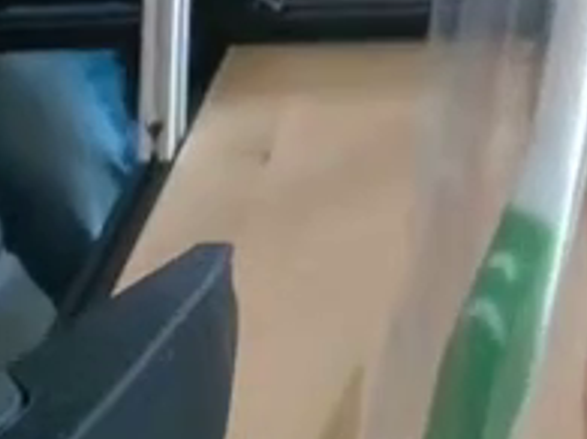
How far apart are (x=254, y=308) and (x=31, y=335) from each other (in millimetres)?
1199

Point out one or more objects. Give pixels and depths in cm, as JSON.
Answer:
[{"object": "seated person", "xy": [43, 133], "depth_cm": 100.3}]

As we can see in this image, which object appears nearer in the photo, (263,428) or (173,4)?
(263,428)

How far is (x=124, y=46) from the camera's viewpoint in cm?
61.1

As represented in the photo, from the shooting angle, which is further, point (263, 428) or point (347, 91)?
point (347, 91)

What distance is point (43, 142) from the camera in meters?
1.00

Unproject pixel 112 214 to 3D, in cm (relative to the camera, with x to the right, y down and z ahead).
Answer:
(-8.8, -0.4, 49.7)

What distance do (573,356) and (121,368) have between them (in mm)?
331

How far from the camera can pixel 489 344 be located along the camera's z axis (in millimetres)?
102

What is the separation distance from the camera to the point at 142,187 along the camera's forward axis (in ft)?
1.66

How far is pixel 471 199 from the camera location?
0.341 ft

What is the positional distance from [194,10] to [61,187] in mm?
465

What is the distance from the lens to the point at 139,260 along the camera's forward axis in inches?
18.40

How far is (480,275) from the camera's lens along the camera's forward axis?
0.334 feet

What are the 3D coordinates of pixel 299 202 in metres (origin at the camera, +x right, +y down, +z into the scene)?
(0.004, -0.009, 0.475)

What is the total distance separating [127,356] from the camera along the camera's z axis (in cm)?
7.8

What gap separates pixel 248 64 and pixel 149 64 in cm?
6.9
